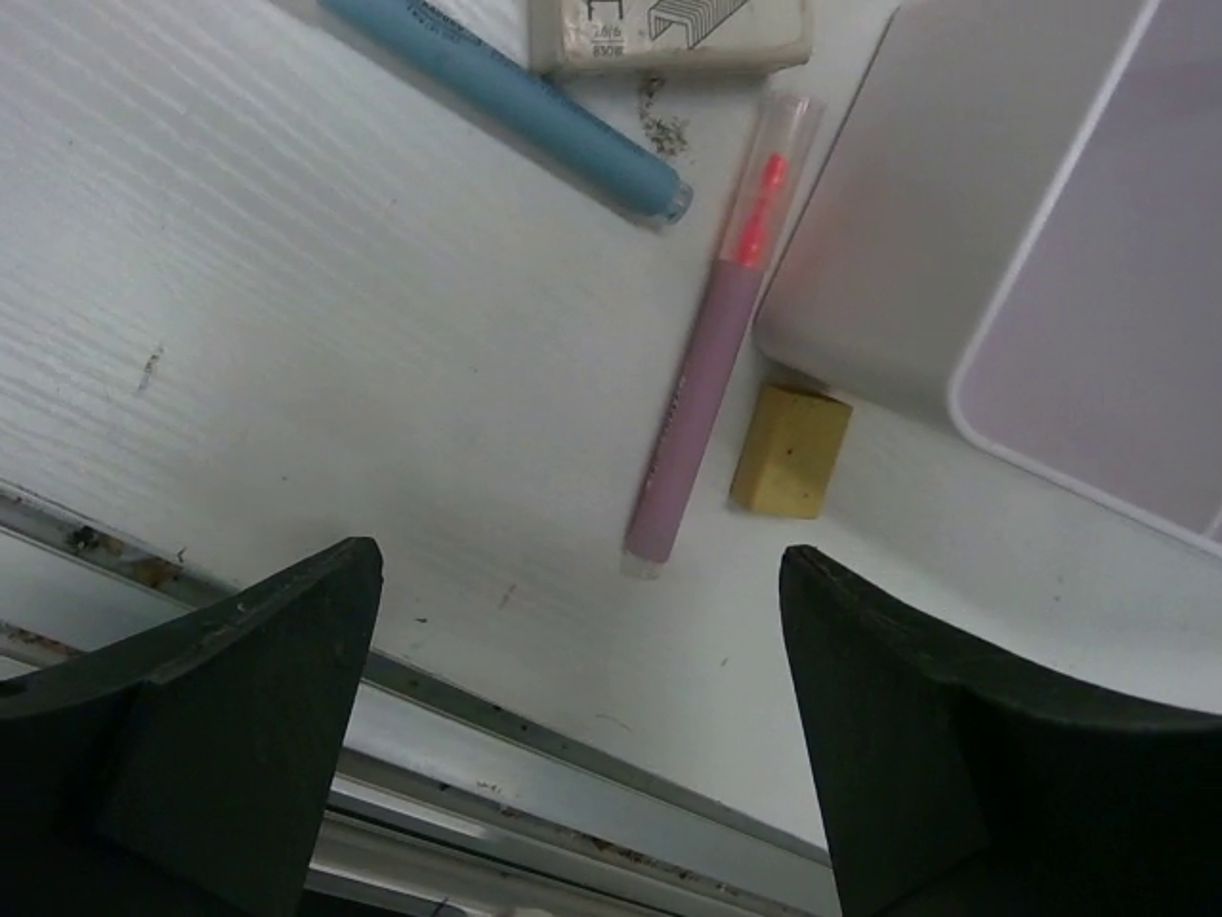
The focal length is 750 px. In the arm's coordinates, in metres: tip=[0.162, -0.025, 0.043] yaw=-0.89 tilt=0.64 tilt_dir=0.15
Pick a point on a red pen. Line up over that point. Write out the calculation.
Red pen: pixel (791, 115)
Where the gripper would land: (530, 493)
Gap right in the image ≈ 0.060 m
Gap up in the image ≈ 0.085 m
Image right, in the arm's axes = (cos(yaw), sin(yaw)) = (cos(-0.89), sin(-0.89)) = (0.629, -0.777)
Image up, in the arm's axes = (-sin(yaw), cos(yaw)) = (0.777, 0.629)
Move = gap right × image right + gap up × image up = 0.060 × (0.629, -0.777) + 0.085 × (0.777, 0.629) = (0.104, 0.007) m
Target = tip + move = (0.162, -0.025) + (0.104, 0.007) = (0.266, -0.018) m
Distance to move = √(0.104² + 0.007²) = 0.104 m
Lined up before moving (within 0.02 m)? 0.104 ≥ 0.02, so no
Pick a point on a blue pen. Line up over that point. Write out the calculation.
Blue pen: pixel (520, 100)
Where the gripper would land: (530, 493)
Gap right in the image ≈ -0.002 m
Gap up in the image ≈ 0.085 m
Image right, in the arm's axes = (cos(yaw), sin(yaw)) = (cos(-0.89), sin(-0.89)) = (0.629, -0.777)
Image up, in the arm's axes = (-sin(yaw), cos(yaw)) = (0.777, 0.629)
Move = gap right × image right + gap up × image up = -0.002 × (0.629, -0.777) + 0.085 × (0.777, 0.629) = (0.065, 0.055) m
Target = tip + move = (0.162, -0.025) + (0.065, 0.055) = (0.227, 0.030) m
Distance to move = √(0.065² + 0.055²) = 0.085 m
Lined up before moving (within 0.02 m)? 0.085 ≥ 0.02, so no
